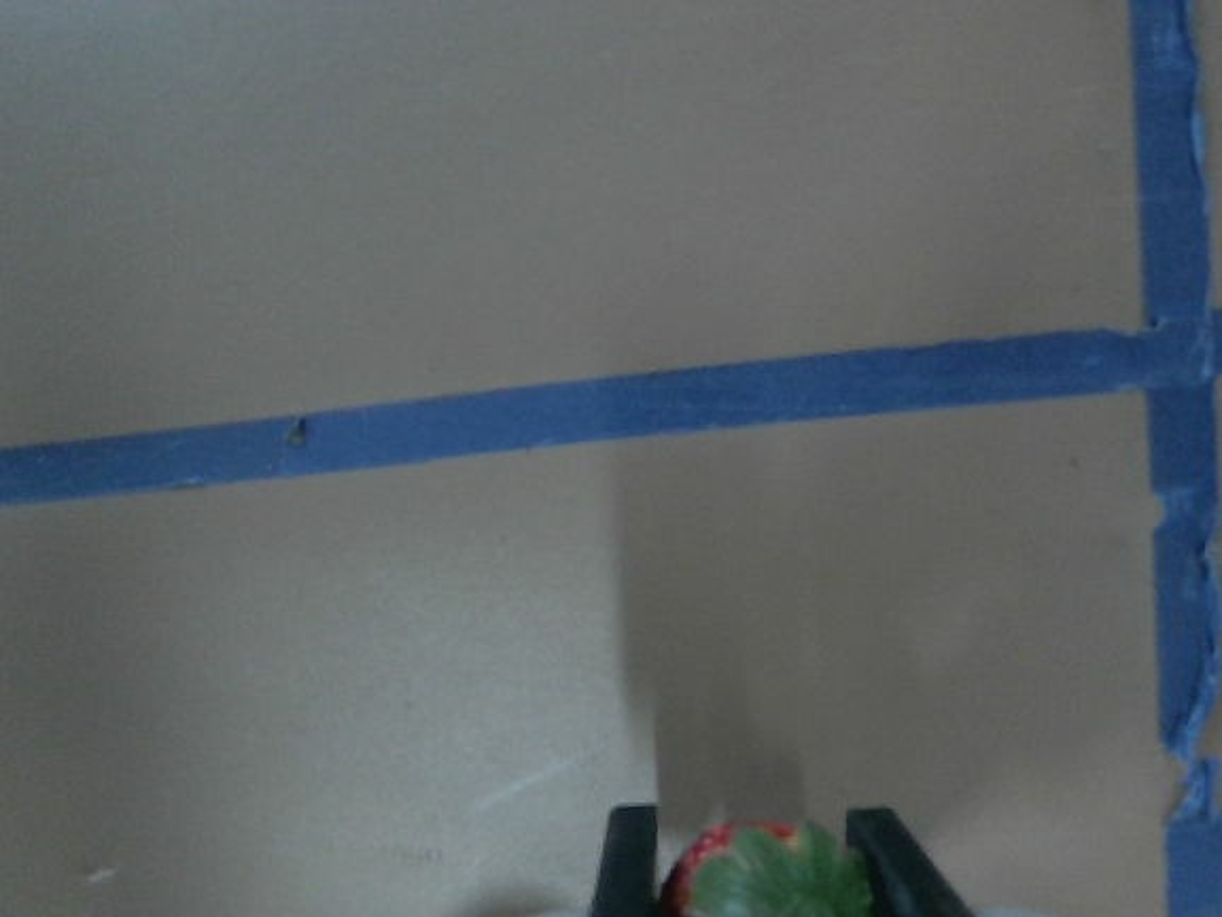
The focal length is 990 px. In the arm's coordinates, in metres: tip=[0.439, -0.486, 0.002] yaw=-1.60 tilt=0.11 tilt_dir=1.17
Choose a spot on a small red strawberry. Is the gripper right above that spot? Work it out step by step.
Small red strawberry: at (766, 907)
Going straight down, the gripper lands at: (756, 868)
Gap right in the picture ≈ 0.003 m
Gap up in the picture ≈ 0.006 m, after correcting for the viewing angle (in raw pixels, the point is below the landing spot)
Picture right, in the arm's axes = (cos(yaw), sin(yaw)) = (cos(-1.60), sin(-1.60)) = (-0.029, -1.000)
Picture up, in the arm's axes = (-sin(yaw), cos(yaw)) = (1.000, -0.029)
Move = gap right * picture right + gap up * picture up = 0.003 * (-0.029, -1.000) + 0.006 * (1.000, -0.029) = (0.006, -0.003) m
Goal = tip + move = (0.439, -0.486) + (0.006, -0.003) = (0.445, -0.489) m
Length of the move = sqrt(0.006^2 + (-0.003)^2) = 0.007 m
Lined up (within 0.02 m)? 0.007 < 0.02, so yes
